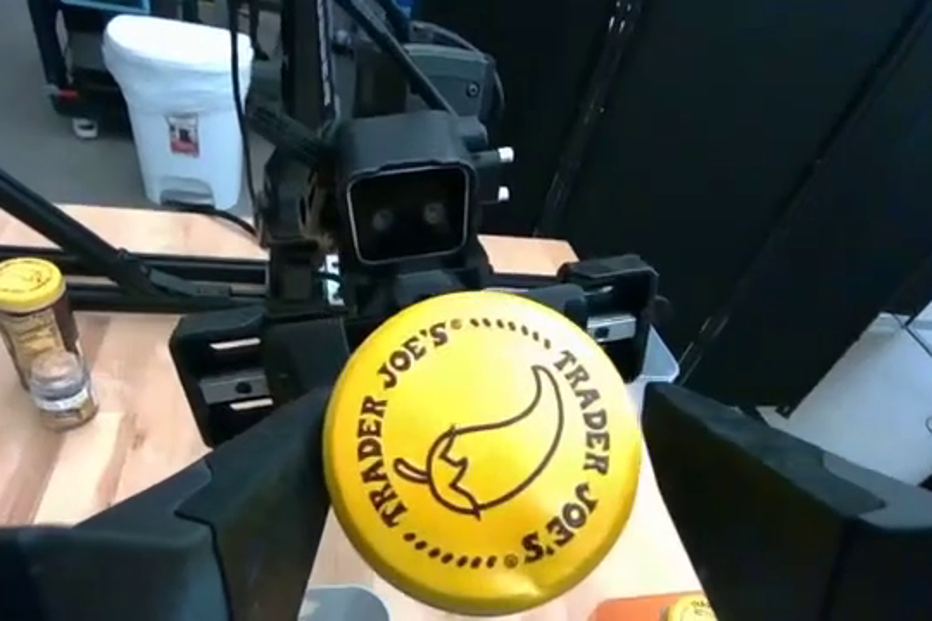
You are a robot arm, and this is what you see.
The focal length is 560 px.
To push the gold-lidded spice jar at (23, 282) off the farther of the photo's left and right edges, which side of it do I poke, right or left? left
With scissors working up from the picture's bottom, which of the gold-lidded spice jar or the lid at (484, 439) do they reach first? the lid
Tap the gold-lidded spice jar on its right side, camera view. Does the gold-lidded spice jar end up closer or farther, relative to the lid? farther
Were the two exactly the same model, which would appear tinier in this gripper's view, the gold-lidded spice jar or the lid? the gold-lidded spice jar
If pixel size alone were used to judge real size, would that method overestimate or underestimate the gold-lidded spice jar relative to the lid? underestimate
